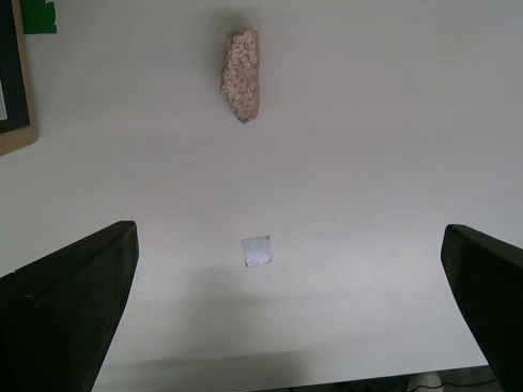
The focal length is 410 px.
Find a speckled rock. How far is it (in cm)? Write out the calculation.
Pixel: (242, 50)
Opposite edges: (239, 31), (241, 121)
Size in pixels = sqrt((241 - 239)^2 + (121 - 31)^2) = 90 px
True size: about 6.5 cm
Distance from the camera = focal length * true size / size in pixels = 410 * 6.5 / 90 = 29.6 cm
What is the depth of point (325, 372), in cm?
38.3
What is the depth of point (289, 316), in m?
0.371
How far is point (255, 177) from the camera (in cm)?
34.5
